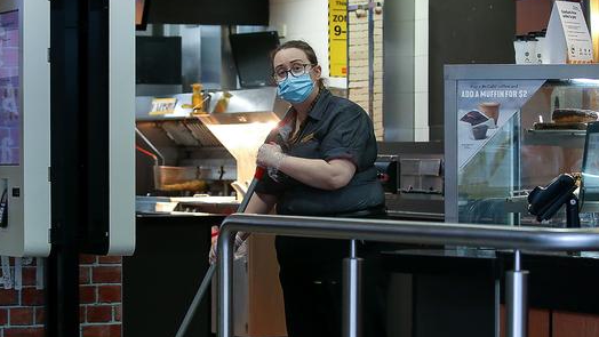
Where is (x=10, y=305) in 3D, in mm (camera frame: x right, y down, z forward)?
(-1049, 499, 4836)

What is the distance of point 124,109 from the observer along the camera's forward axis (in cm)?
456

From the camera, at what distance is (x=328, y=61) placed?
427 inches

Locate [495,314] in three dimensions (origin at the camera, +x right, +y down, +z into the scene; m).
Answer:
(0.44, 0.33, 3.04)

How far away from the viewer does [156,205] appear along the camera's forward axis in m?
9.47

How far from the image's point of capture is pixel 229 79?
12310 mm

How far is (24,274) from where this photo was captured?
4836 mm

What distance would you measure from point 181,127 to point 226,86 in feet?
2.08

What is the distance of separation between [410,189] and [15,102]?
12.1ft

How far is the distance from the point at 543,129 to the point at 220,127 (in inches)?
215

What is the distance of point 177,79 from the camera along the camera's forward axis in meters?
12.7

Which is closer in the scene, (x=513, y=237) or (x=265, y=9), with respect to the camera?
(x=513, y=237)

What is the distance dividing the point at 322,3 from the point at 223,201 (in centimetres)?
283

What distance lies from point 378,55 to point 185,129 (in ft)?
9.27

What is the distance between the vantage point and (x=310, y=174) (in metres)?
4.60

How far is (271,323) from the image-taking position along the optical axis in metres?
8.04

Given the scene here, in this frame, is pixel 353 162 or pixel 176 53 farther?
pixel 176 53

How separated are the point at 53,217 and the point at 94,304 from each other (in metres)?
0.48

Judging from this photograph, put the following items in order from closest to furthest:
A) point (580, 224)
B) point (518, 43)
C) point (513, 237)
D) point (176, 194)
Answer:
1. point (513, 237)
2. point (580, 224)
3. point (518, 43)
4. point (176, 194)

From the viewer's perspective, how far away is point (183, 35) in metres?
12.8

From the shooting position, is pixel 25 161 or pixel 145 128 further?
pixel 145 128

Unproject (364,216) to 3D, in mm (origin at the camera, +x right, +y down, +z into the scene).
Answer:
(226, 168, 4671)

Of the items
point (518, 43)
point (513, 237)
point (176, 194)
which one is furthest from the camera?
point (176, 194)
